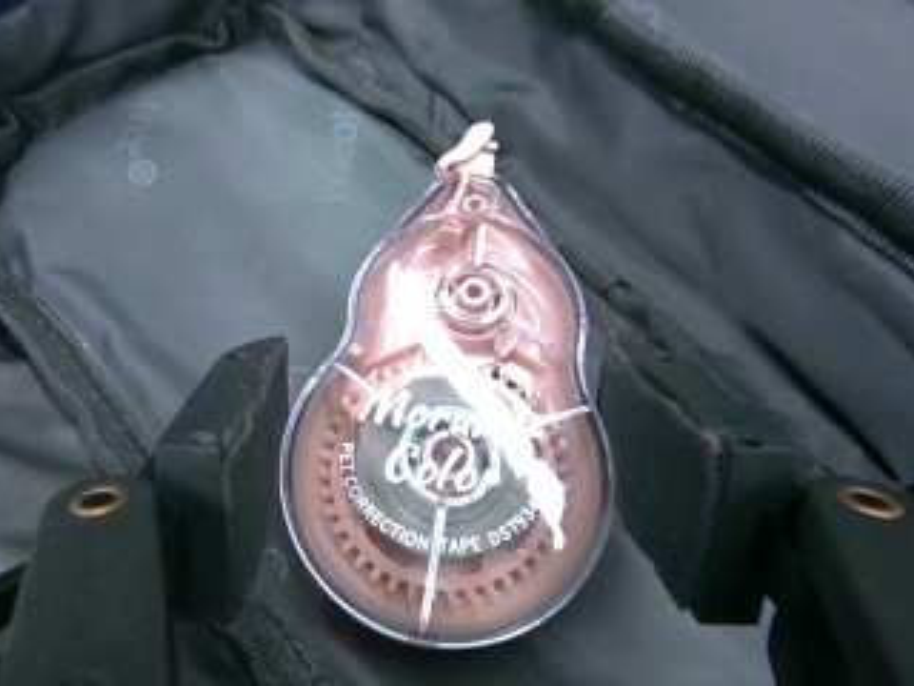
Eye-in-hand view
The object referred to as the correction tape at column 447, row 487 is roughly 6.0 cm long.
Seen from the camera, the correction tape at column 447, row 487 lies at a depth of 7.5 cm.
The correction tape at column 447, row 487 has a width of 4.1 cm.
